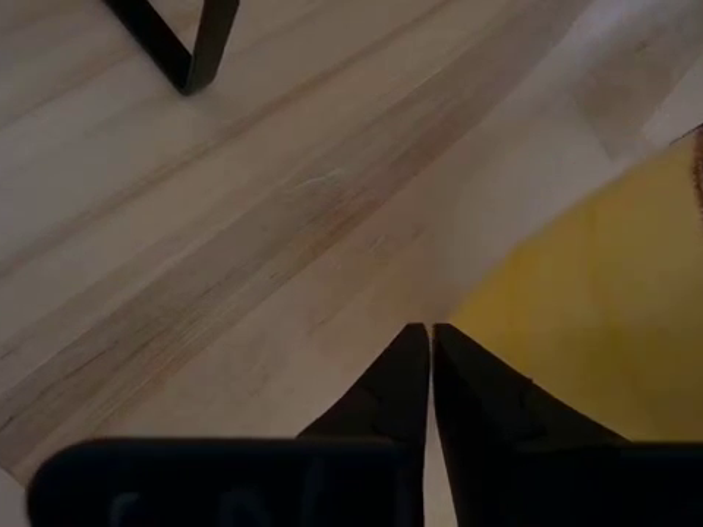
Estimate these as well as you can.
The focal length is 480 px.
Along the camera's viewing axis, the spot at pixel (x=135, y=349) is 0.142 metres out.
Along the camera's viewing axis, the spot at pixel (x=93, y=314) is 0.139 metres out.
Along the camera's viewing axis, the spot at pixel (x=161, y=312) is 0.146 metres out.
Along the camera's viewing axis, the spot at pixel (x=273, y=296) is 0.160 metres out.
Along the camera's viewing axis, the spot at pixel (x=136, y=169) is 0.148 metres out.
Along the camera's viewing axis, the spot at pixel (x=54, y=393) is 0.133 metres out.
